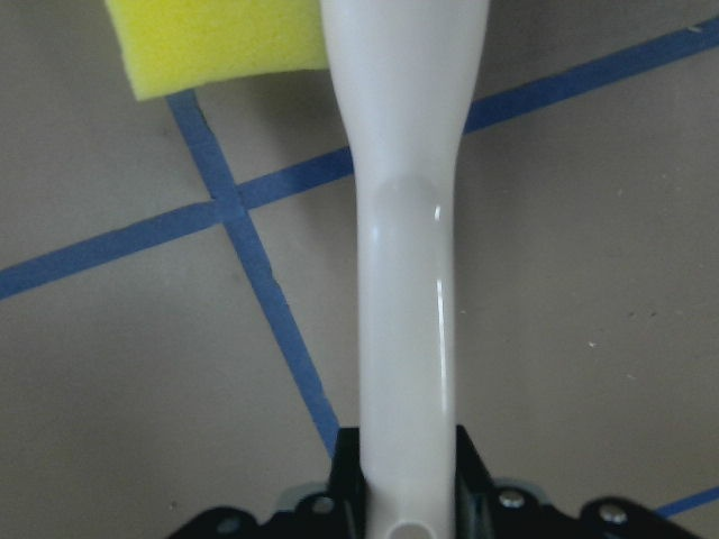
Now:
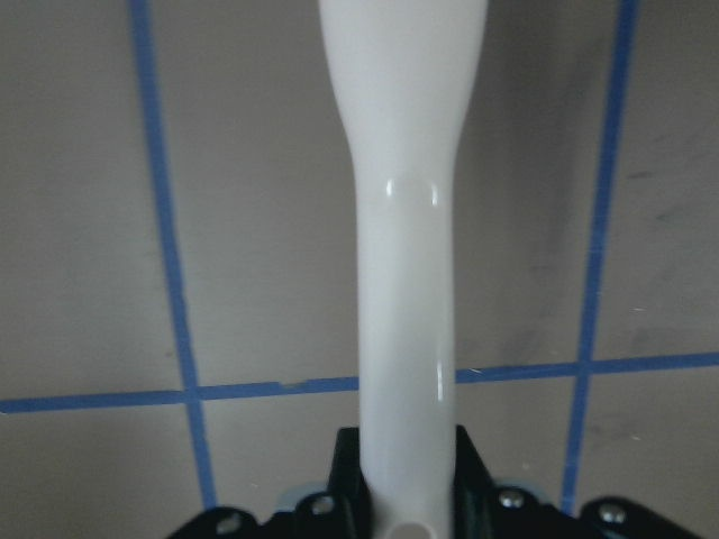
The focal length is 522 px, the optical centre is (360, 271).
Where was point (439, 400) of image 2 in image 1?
moved
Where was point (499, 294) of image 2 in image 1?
out of view
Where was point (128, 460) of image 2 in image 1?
[153, 359]
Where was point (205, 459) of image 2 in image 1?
[274, 323]
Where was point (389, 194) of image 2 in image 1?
moved
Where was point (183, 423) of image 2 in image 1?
[222, 269]
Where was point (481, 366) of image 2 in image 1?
[696, 24]
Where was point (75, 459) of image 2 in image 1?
[69, 380]
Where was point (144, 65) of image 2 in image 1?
out of view
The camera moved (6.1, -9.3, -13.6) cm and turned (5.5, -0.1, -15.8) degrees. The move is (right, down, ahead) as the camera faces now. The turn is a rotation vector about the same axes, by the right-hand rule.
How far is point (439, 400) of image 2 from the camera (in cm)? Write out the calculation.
Same point in image 1: it moved, so can't triangulate
Depth ≈ 12.4 cm
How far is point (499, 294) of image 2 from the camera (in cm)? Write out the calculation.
Same point in image 1: out of view, so can't triangulate
Depth ≈ 30.9 cm
